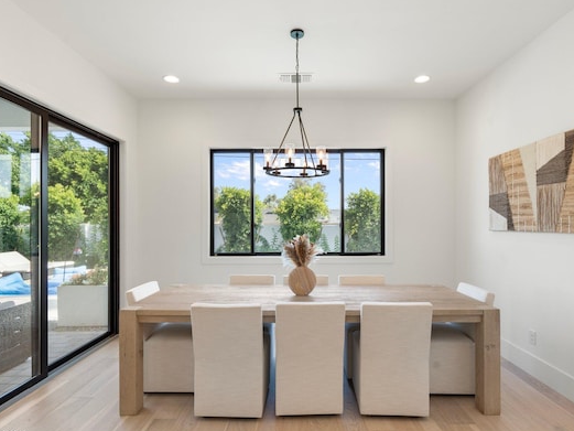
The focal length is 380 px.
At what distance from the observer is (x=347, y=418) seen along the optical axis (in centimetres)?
243

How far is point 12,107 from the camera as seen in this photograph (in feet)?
9.41

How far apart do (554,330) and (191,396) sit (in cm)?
280

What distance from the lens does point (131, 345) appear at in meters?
2.55

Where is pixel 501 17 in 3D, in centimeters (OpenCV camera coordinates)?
(160, -147, 282)

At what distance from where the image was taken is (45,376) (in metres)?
3.17

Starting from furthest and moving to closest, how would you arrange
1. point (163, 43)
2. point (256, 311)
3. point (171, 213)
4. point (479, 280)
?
1. point (171, 213)
2. point (479, 280)
3. point (163, 43)
4. point (256, 311)

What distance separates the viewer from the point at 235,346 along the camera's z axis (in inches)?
94.9

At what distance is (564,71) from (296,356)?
2808mm

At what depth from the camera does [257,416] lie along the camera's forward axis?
242 cm

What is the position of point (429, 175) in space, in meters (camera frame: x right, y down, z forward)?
(1.76, -0.49, 4.69)

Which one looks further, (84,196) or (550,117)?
(84,196)

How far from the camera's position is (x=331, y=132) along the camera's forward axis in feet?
15.5

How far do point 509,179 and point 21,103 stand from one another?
13.3 ft

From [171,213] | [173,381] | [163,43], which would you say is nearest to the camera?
[173,381]

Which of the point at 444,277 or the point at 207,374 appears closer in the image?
the point at 207,374

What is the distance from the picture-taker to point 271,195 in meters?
4.91

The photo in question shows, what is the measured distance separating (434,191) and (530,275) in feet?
5.69

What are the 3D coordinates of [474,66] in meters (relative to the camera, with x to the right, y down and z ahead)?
(1.83, -1.45, 3.71)

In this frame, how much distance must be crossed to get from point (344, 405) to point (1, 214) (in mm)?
2725

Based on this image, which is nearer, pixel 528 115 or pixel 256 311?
pixel 256 311

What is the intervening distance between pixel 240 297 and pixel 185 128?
8.71 ft

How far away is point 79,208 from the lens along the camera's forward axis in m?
3.77
